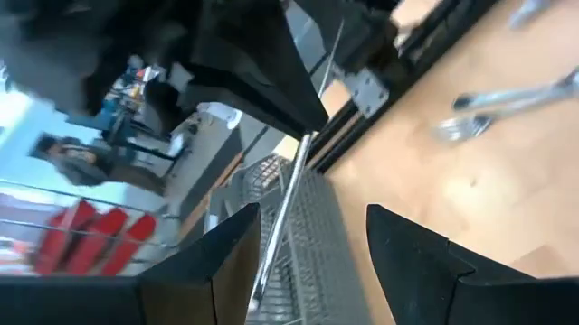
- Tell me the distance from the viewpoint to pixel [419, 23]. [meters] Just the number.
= 0.46
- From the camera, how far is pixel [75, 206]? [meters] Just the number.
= 2.96
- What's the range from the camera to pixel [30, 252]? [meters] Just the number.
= 2.89
